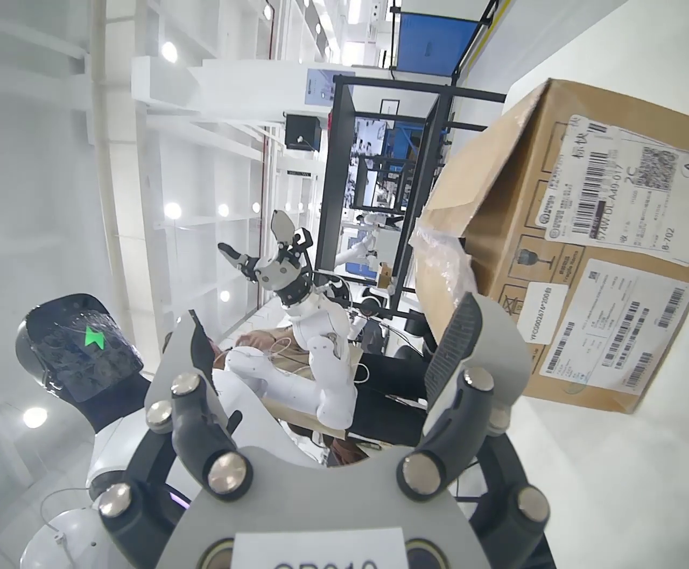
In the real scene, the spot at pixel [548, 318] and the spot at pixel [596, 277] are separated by 2 inches, point to point.
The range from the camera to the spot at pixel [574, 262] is 7 inches.
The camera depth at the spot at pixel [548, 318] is 8 inches.
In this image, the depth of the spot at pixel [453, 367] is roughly 3 inches.
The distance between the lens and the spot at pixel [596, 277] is 7 inches.
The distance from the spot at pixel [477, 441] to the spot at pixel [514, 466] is 1 inch.
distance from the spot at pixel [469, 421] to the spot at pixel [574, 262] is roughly 8 inches
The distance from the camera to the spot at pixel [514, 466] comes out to 3 inches.
